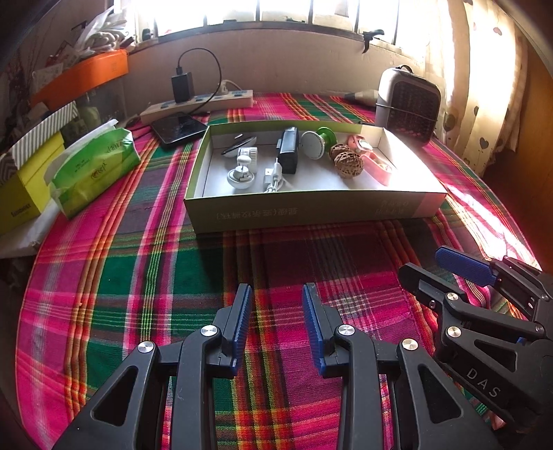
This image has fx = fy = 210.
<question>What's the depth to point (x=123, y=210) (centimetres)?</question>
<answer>Approx. 18.1 cm.</answer>
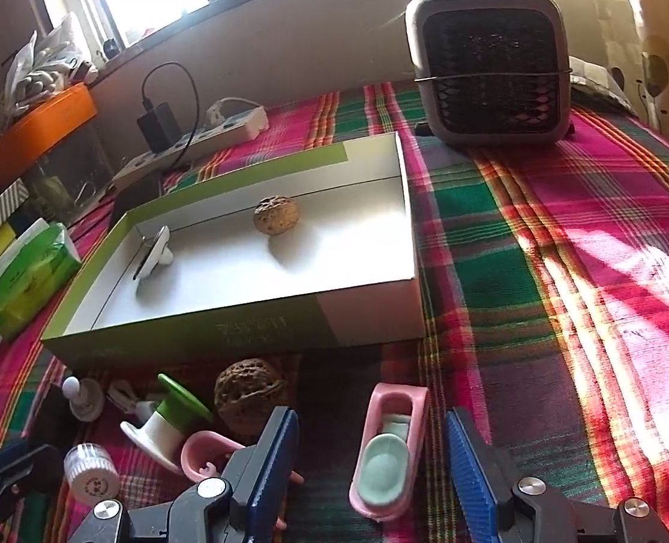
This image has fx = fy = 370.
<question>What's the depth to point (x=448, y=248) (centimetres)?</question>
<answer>Approx. 18.9 cm.</answer>
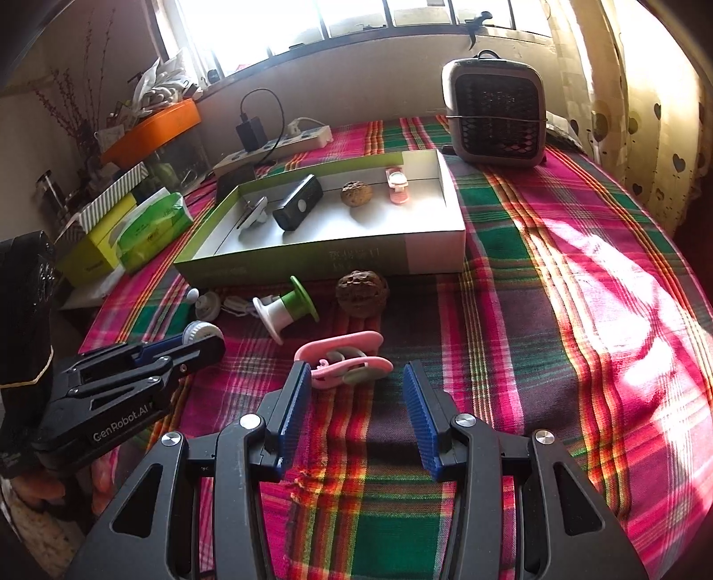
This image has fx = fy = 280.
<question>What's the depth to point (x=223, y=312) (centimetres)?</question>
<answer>Approx. 20.5 cm.</answer>
